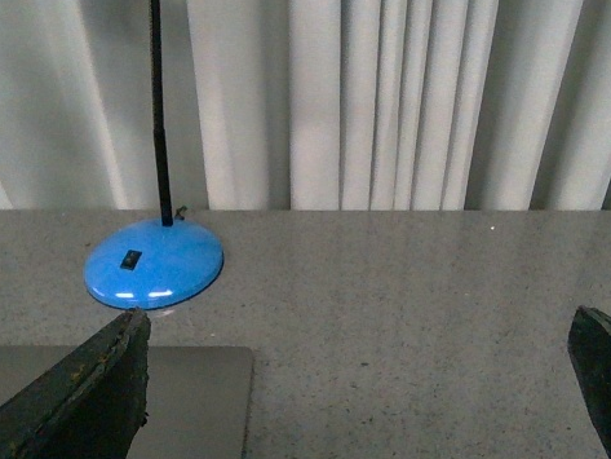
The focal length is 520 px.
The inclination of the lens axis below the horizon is 33 deg.
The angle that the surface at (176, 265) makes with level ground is 17 deg.
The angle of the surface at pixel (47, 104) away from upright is 3 deg.
